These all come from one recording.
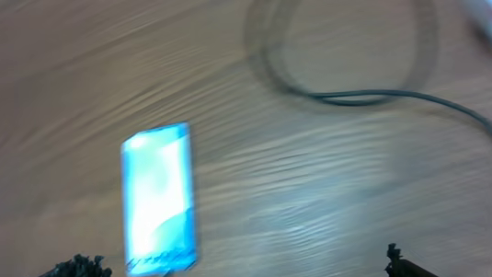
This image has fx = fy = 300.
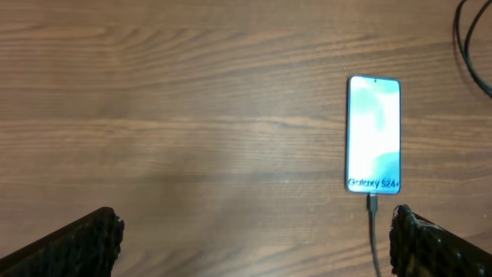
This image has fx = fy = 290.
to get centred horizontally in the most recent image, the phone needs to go left.
